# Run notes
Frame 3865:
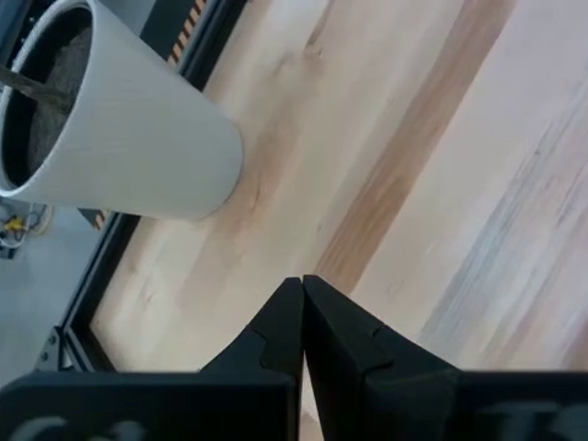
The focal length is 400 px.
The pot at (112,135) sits 8.2 inches from the camera.
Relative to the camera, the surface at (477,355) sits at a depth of 7.6 inches.
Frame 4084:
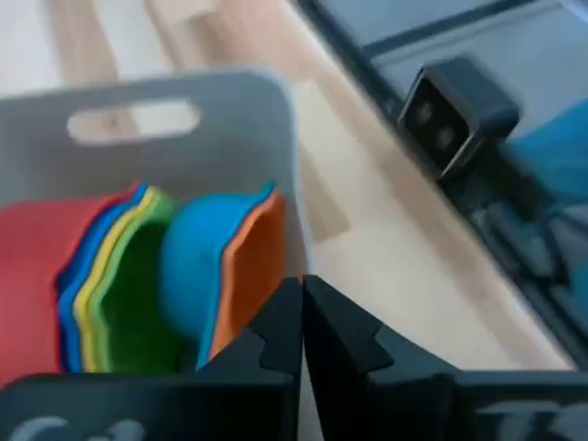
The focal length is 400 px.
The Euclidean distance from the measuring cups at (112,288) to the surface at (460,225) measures 6.9 inches.
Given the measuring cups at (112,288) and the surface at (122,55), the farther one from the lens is the surface at (122,55).
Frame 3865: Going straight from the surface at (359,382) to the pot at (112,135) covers 7.7 inches.
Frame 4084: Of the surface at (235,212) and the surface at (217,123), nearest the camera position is the surface at (235,212).
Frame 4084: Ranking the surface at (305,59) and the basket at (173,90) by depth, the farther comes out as the surface at (305,59).
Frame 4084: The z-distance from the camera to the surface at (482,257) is 8.3 inches.
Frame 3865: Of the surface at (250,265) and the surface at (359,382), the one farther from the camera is the surface at (250,265).
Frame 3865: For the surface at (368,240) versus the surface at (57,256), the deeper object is the surface at (57,256).
